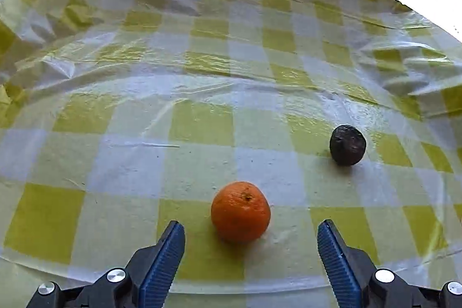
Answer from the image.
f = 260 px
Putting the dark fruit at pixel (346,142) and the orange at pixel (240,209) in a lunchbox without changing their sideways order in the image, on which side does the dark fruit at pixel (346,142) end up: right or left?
Right
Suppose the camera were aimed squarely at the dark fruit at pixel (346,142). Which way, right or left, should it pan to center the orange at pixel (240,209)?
Left
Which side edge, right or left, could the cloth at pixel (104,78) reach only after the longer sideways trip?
Right
